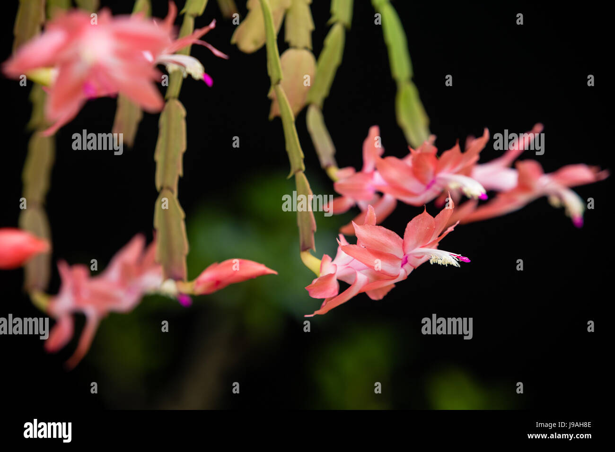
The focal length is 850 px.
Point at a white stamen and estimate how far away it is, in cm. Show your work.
Pixel: (462, 184)
Edges: (438, 175), (485, 192)
Span in the image = √((485 - 438)² + (192 - 175)²) = 50 px
True span ≈ 2.0 cm
Depth = focal length · true span / span in the image = 850 · 2.0 / 50 = 34.0 cm
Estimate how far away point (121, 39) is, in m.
0.249
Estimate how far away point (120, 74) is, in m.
0.251
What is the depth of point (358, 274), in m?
0.312
